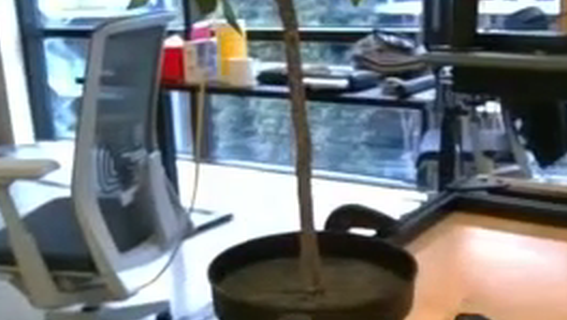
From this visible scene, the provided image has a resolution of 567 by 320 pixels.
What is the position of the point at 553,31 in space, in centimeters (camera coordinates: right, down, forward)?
(47.1, -22.3, 121.3)

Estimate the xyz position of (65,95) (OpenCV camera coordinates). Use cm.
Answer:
(-136.9, -39.4, 452.2)

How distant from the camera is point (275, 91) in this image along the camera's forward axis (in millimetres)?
2533

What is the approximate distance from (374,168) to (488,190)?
2.68m

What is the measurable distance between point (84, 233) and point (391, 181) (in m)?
2.10

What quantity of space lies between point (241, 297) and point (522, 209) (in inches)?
18.94

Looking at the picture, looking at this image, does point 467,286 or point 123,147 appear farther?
point 123,147

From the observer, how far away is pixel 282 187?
375.8cm

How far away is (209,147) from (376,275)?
352.9cm

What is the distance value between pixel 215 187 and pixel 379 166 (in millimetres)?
914

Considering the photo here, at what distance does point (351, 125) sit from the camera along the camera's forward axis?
346.2cm

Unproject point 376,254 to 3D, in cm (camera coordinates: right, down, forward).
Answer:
(5.9, 6.0, 43.6)

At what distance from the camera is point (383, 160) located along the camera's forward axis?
11.383 feet

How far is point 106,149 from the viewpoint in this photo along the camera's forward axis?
1.73 m

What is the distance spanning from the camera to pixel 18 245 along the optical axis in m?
1.71

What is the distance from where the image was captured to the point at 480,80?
3.974 feet

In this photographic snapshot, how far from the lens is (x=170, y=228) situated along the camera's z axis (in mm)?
1986

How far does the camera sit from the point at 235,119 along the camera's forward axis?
12.481ft

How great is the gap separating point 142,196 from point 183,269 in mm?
904
